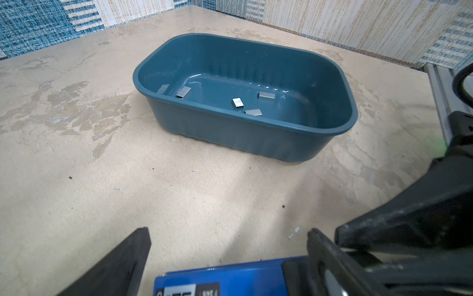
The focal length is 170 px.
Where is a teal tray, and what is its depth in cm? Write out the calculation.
Pixel: (243, 139)
Edges: (137, 66), (356, 121)
Apparent size = √((356 - 137)² + (121 - 66)²) = 226 px
Actual size ≈ 23.7 cm
Distance from the camera = focal length · actual size / apparent size = 170 · 23.7 / 226 = 17.8 cm
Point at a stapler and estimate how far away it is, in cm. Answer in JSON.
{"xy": [225, 279], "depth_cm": 10.1}
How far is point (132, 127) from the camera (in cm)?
22.6
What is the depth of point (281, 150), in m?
0.18
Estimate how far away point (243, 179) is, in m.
0.19
